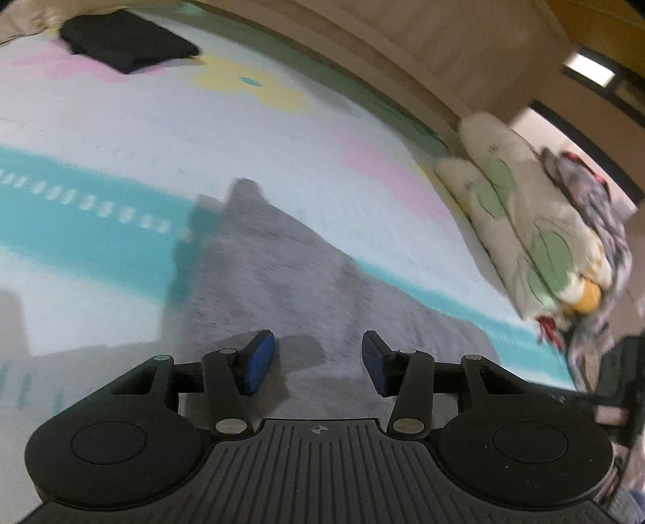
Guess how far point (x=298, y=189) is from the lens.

33.1 centimetres

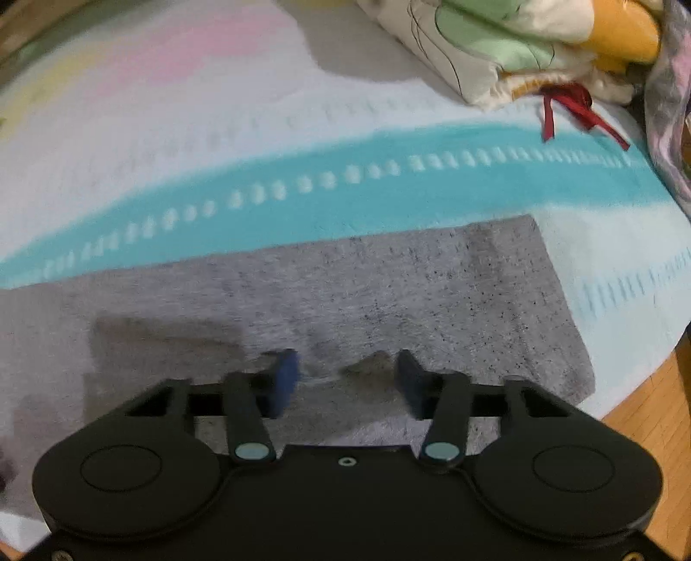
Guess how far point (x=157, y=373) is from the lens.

16.5 centimetres

